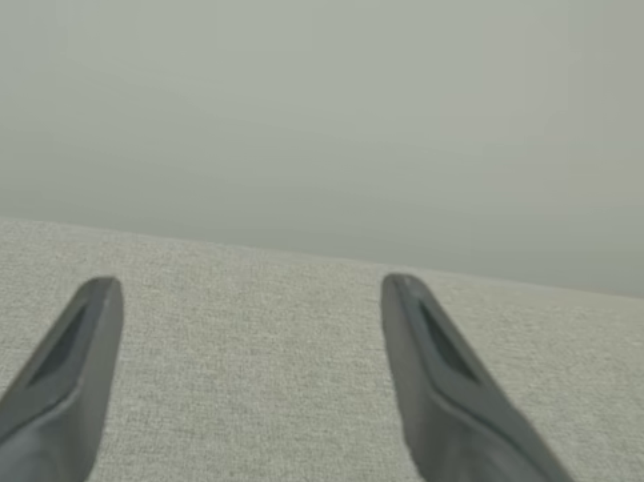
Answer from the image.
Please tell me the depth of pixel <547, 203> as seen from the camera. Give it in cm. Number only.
67.0
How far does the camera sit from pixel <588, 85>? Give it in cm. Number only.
61.8
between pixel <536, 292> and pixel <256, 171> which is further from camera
pixel <256, 171>
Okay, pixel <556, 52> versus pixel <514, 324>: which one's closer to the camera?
pixel <514, 324>
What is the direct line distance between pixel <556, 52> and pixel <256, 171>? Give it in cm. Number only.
28.3
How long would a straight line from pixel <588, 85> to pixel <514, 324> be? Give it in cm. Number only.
30.6
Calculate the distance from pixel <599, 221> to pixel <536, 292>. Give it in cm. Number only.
25.7
